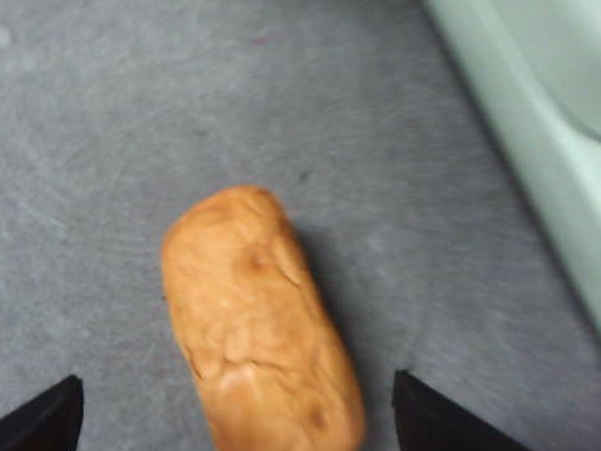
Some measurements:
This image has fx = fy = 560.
the potato at [257, 336] distance from fingertips (millimetres) ... 35
